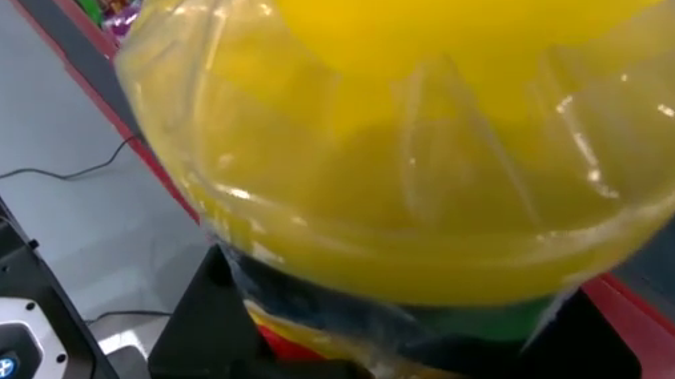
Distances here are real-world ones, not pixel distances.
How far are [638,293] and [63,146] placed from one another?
1.456 m

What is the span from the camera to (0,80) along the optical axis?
54.54 inches

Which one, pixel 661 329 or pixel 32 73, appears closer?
pixel 661 329

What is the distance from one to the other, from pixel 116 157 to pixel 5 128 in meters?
0.376

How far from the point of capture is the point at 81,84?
1.326 meters

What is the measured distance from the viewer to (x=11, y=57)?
141.6 centimetres

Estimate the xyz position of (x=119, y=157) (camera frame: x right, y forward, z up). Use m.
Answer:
(-0.648, 1.286, 0.094)

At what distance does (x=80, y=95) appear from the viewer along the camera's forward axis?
1.359 metres

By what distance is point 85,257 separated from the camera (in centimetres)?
118.2

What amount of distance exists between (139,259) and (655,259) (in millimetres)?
1183

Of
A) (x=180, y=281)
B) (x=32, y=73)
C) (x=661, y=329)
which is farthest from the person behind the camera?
(x=32, y=73)

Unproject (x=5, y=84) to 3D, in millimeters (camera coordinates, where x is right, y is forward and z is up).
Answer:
(-1066, 1378, 338)

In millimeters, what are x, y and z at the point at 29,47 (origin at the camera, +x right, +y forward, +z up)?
(-1030, 1432, 477)

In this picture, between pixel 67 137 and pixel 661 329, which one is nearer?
pixel 661 329

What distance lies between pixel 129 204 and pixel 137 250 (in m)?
0.142

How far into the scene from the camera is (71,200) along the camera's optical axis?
1.243 meters

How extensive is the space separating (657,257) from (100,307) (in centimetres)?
121.4

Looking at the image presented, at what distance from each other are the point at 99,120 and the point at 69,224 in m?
0.328

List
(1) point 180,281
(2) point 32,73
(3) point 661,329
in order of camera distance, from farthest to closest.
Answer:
(2) point 32,73 > (1) point 180,281 > (3) point 661,329

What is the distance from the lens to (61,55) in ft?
4.405

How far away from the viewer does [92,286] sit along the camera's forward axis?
1.152m

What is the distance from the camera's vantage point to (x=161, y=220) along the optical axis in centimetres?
121.7
